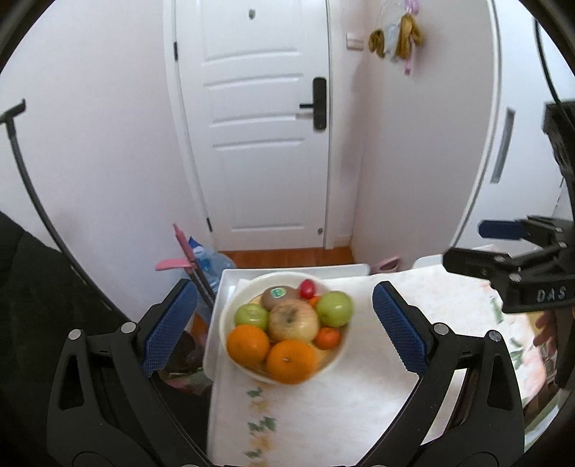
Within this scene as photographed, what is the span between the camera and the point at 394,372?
0.243m

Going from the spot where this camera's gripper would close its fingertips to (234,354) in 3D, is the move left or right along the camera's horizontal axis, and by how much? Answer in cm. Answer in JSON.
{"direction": "left", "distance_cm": 6.4}

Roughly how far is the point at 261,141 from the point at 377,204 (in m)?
0.662

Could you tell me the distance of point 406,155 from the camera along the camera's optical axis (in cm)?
68.1

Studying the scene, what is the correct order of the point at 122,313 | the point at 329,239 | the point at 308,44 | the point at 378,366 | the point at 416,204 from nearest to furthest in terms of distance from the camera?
1. the point at 378,366
2. the point at 122,313
3. the point at 416,204
4. the point at 308,44
5. the point at 329,239

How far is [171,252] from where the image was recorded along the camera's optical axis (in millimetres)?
979

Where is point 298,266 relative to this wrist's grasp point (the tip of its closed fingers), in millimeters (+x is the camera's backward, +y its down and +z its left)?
(-1278, 266, -77)

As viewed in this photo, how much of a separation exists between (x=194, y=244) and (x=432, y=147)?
4.073 ft

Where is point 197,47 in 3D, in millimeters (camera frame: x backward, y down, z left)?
(-765, -832, 428)

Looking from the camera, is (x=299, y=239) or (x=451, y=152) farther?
(x=299, y=239)

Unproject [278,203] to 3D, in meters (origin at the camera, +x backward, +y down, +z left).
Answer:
(-1.313, -0.098, 0.046)

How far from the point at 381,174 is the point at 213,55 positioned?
98.0cm

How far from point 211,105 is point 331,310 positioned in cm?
106.4

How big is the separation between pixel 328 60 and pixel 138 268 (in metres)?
1.226

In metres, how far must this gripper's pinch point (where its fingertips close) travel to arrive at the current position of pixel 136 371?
0.099

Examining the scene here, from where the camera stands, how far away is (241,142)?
1.087 meters

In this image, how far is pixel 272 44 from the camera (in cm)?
79.3

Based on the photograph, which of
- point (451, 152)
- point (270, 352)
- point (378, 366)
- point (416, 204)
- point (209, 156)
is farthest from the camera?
point (209, 156)

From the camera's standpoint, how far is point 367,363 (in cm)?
26.5

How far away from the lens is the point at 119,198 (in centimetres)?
61.0

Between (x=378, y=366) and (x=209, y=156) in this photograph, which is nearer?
(x=378, y=366)

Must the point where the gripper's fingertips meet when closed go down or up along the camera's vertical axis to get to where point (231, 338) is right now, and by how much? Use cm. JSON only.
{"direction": "down", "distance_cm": 11.7}

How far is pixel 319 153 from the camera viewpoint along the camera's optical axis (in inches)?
44.51

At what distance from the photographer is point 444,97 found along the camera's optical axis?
406 millimetres

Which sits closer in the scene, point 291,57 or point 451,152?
point 451,152

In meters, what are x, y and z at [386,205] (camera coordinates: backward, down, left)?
(-0.903, -0.065, -0.437)

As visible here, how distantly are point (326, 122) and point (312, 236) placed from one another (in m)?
0.748
